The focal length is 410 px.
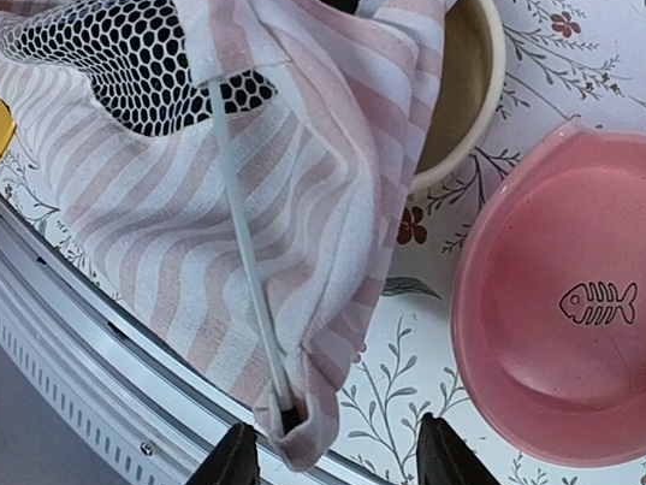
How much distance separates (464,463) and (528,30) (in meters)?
0.178

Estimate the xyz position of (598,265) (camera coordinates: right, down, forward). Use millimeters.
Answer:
(113, 10, 143)

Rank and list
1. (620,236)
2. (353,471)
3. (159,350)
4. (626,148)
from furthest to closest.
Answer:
(159,350) → (353,471) → (620,236) → (626,148)

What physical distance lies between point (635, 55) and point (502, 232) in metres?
0.112

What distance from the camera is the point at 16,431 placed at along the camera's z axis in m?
0.305

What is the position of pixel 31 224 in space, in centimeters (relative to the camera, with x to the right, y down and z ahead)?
(-23.2, -1.3, 27.1)

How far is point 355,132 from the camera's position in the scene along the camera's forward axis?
0.090m

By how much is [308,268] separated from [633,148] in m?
0.123

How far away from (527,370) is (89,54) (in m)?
0.237

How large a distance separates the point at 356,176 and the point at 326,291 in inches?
1.01

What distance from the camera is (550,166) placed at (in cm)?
13.6

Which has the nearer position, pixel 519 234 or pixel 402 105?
pixel 402 105

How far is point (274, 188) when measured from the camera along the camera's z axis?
0.392ft

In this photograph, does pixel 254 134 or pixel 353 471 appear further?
pixel 353 471

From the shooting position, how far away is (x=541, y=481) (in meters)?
0.160

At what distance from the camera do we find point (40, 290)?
269mm

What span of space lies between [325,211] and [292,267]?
0.60 inches

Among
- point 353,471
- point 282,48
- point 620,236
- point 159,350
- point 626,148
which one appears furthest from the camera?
point 159,350

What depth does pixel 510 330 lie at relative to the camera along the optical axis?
0.156 metres

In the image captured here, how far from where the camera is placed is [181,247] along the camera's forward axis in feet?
0.366

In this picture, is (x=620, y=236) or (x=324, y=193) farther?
(x=620, y=236)

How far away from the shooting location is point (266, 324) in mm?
91

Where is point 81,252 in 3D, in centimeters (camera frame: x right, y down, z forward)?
(-16.6, 0.8, 24.9)
